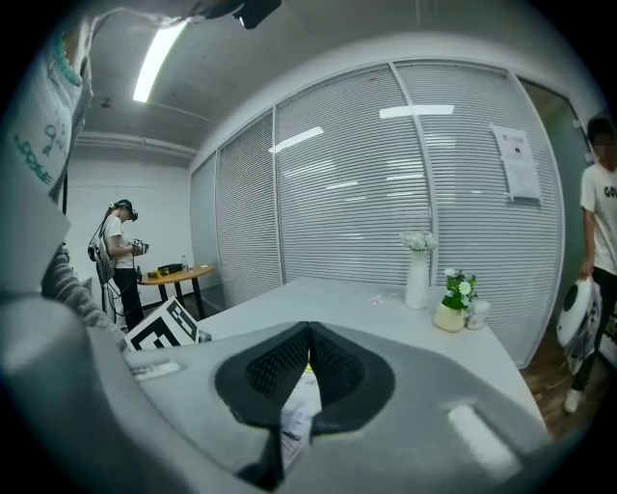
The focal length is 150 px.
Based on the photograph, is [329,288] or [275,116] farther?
[275,116]

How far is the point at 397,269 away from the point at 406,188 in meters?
0.492

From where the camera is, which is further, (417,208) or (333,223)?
(333,223)

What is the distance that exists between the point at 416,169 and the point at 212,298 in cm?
296.3

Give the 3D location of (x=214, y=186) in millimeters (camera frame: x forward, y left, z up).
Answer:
(1701, 1285, 828)

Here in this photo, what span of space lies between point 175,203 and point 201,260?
121.3cm

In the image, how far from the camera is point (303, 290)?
2.728 feet

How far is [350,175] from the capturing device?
2.914ft

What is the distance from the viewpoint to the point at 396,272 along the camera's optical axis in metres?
0.811

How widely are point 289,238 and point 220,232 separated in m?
1.137

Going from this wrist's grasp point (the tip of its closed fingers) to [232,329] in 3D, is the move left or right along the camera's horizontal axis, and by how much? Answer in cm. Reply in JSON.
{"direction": "left", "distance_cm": 27.0}

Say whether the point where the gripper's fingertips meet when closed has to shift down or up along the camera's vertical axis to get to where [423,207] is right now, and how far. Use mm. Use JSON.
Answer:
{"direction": "up", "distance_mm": 280}

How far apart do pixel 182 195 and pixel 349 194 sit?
302.1cm

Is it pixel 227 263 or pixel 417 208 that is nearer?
pixel 417 208

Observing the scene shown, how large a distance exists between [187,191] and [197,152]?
76.3 centimetres

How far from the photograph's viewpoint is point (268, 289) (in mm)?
1364

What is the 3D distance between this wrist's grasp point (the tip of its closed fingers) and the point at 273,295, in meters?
0.722

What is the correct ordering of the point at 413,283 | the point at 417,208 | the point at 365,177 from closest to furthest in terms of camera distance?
the point at 413,283 < the point at 417,208 < the point at 365,177

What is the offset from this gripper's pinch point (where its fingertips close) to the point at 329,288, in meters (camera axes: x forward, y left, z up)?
(0.733, -0.130, -0.196)

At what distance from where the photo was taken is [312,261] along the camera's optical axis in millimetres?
1098

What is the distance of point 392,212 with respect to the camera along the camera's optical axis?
2.592ft

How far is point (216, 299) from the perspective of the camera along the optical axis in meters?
2.016

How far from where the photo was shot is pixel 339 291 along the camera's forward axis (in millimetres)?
779

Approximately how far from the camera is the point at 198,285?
158.9 cm

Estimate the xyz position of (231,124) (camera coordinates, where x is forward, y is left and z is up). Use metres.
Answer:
(1.470, 1.028, 1.640)

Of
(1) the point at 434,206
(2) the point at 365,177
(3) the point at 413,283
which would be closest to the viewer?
(3) the point at 413,283

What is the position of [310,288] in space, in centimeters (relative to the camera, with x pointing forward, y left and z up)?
(85.4, -1.4, -25.2)
